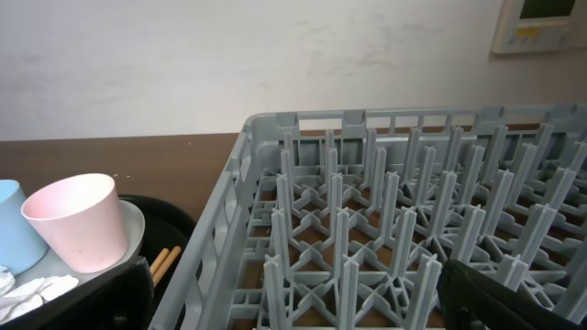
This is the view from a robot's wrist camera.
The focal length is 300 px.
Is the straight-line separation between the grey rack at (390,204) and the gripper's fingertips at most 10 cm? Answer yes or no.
no

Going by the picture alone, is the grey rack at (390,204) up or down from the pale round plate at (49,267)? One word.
up

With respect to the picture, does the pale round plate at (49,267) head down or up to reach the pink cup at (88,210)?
up

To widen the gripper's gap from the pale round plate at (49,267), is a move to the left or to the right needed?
right

